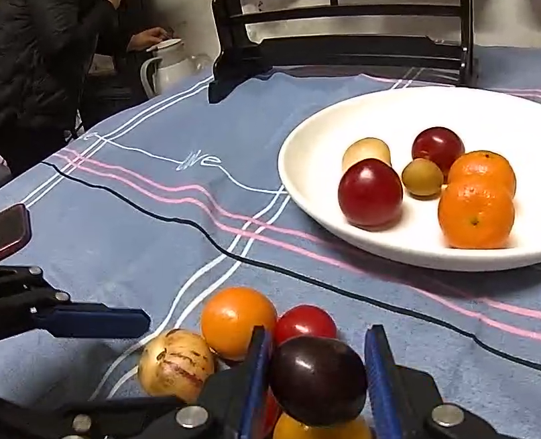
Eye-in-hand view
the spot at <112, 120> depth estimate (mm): 550
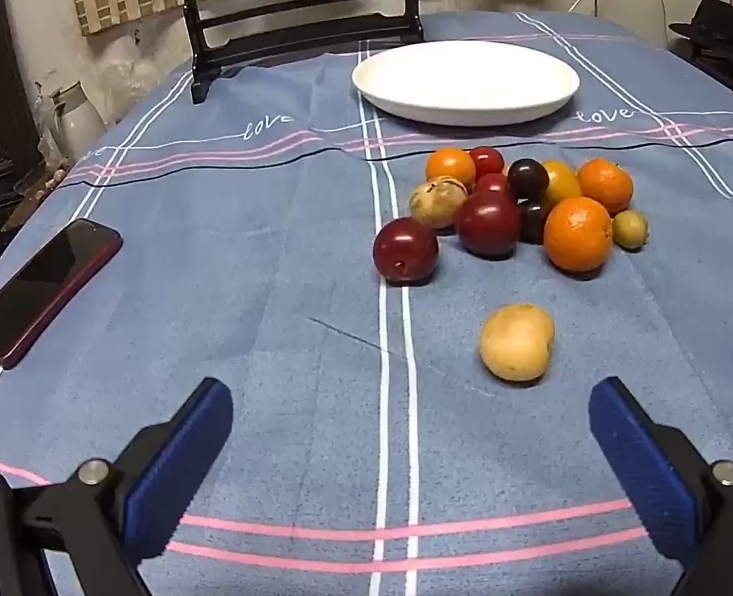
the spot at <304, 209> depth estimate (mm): 333
